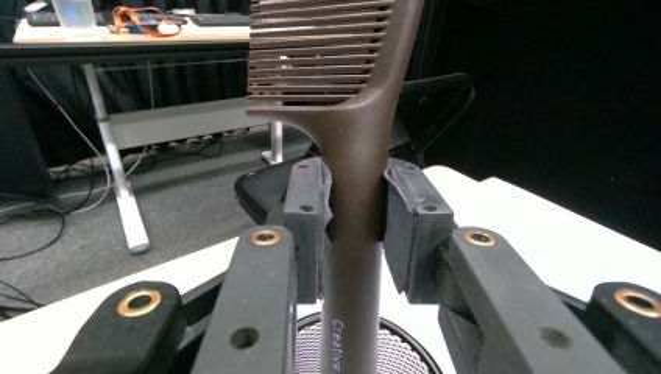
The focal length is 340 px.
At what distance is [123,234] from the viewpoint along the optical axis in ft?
4.224

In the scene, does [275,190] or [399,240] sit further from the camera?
[275,190]

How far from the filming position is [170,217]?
4.594 ft

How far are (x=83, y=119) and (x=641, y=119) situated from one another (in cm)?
193.0

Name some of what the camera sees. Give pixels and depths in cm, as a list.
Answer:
- brown plastic wide-tooth comb [354, 147]: 9.7 cm

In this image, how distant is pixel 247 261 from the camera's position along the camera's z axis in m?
0.066

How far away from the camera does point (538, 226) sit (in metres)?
0.436

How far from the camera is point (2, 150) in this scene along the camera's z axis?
1.138 metres

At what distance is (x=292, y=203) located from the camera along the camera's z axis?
0.271ft

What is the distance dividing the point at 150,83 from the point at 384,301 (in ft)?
5.160

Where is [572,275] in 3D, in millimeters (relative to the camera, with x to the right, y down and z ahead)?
(262, 95, 363)

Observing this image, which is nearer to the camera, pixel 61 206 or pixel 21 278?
pixel 21 278

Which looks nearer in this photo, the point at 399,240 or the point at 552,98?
the point at 399,240

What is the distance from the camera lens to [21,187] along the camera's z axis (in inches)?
48.16

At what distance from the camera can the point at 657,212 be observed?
86.2cm

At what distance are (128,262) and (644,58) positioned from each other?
162.1 centimetres

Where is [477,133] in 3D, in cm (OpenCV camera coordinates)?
(55.2, -20.3, 126.8)

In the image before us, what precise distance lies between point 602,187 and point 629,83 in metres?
0.283
